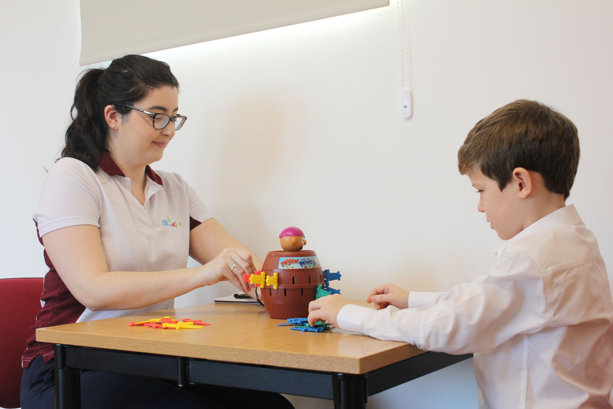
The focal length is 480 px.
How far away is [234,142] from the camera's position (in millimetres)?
1873

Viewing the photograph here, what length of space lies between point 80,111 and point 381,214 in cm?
101

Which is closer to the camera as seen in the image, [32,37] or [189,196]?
[189,196]

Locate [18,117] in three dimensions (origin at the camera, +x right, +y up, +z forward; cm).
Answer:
(-137, 41, 229)

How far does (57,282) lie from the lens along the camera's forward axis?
130 centimetres

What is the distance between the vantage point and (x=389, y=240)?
1.59 meters

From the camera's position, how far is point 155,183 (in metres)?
1.56

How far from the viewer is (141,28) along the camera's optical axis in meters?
2.00

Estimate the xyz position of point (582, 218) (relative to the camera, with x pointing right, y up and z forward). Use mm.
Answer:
(783, -40, 1368)

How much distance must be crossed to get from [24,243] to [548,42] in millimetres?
2281

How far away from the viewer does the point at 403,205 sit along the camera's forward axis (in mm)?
1567

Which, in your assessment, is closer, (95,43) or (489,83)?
(489,83)

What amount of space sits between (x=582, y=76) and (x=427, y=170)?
19.7 inches

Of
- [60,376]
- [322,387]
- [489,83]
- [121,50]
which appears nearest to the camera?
[322,387]

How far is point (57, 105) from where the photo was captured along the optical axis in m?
2.21

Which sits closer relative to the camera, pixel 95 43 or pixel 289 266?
pixel 289 266

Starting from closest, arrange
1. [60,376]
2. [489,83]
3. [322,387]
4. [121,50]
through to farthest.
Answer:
[322,387] < [60,376] < [489,83] < [121,50]

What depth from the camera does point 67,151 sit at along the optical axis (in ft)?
4.68

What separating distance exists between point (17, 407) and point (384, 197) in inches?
52.6

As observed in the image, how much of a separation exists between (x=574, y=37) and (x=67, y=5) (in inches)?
81.9

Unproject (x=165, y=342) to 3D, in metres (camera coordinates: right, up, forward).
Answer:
(-0.26, -0.25, 0.89)

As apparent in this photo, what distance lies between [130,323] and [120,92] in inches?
27.8

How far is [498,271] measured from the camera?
831 millimetres
